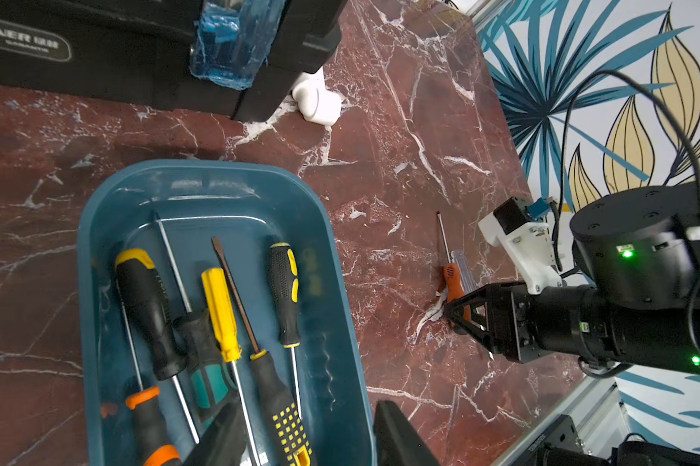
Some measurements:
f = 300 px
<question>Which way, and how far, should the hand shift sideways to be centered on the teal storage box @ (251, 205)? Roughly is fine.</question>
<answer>2 inches left.</answer>
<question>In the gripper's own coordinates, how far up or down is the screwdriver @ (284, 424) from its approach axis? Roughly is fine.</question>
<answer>5 inches down.</answer>
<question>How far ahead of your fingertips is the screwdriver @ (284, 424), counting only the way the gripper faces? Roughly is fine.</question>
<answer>3 inches.</answer>
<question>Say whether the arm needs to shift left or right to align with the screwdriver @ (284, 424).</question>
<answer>Left.</answer>
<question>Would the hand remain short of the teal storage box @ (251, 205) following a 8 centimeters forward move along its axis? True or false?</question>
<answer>True.</answer>
